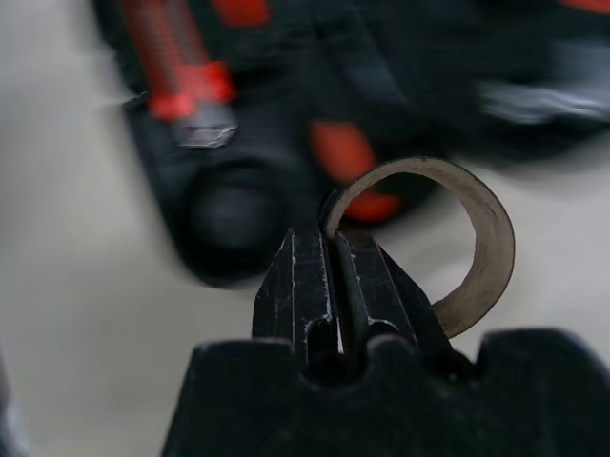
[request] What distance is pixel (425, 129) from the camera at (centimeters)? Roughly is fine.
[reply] Pixel (425, 129) sits about 16 centimeters away.
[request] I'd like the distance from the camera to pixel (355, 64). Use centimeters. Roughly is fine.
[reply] About 16 centimeters.
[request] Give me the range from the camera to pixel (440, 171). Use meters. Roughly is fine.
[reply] I'd estimate 0.13 meters.
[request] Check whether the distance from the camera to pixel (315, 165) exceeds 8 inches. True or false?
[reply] false
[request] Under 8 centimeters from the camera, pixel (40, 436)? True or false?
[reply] false
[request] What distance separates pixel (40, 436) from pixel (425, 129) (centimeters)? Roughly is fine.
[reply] Roughly 21 centimeters in a straight line.
